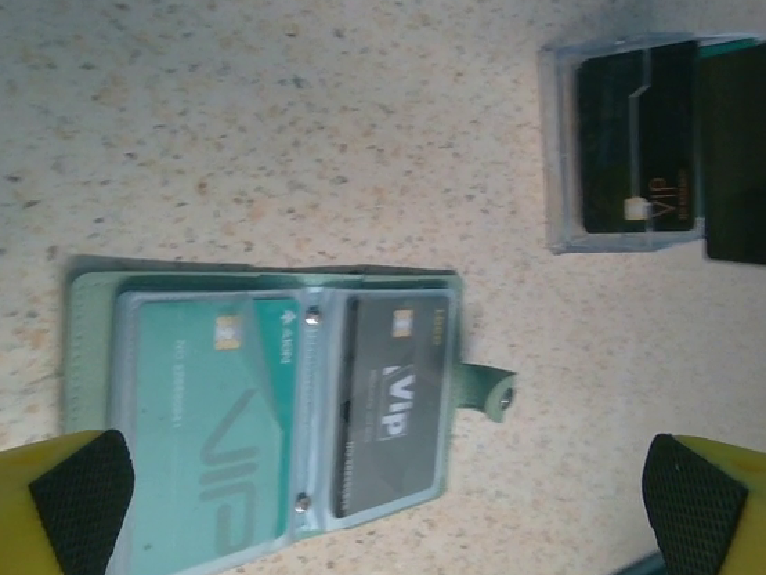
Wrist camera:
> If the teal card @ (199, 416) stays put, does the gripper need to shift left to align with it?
yes
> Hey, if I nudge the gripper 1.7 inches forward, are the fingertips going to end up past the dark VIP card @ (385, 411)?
no
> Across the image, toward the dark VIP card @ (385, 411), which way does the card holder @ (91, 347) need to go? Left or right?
right
